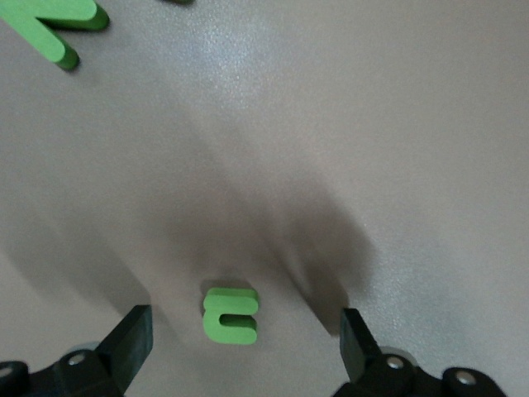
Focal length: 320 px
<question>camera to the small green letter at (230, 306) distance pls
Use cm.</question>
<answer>approx. 14.0 centimetres</answer>
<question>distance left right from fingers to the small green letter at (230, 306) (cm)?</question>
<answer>0.6 centimetres to the left</answer>
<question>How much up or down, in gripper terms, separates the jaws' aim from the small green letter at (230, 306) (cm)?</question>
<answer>1.8 centimetres up</answer>
